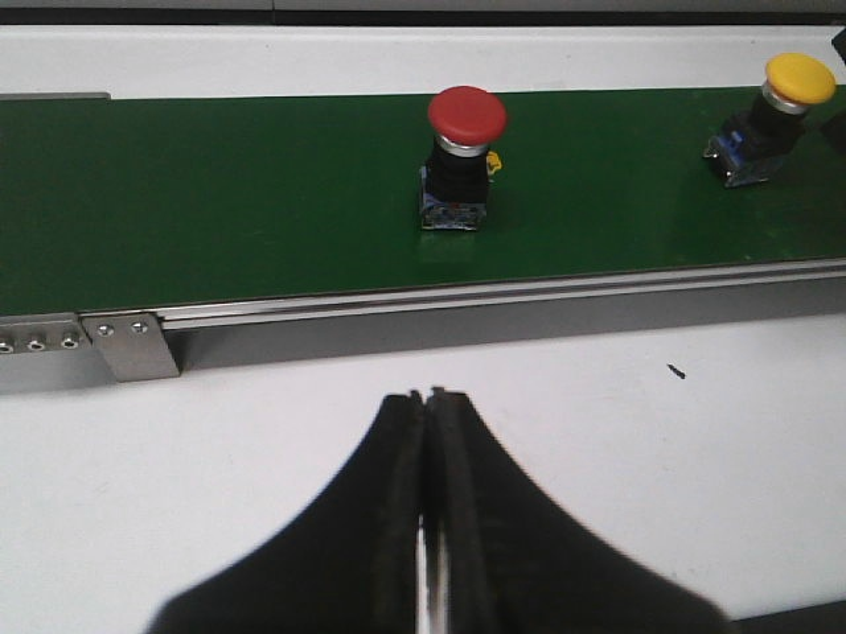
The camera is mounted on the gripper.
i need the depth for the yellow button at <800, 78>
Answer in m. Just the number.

0.347

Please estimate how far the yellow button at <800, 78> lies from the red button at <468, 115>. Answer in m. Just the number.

0.184

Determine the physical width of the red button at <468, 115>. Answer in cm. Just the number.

3.8

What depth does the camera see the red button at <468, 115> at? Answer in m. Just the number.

0.313

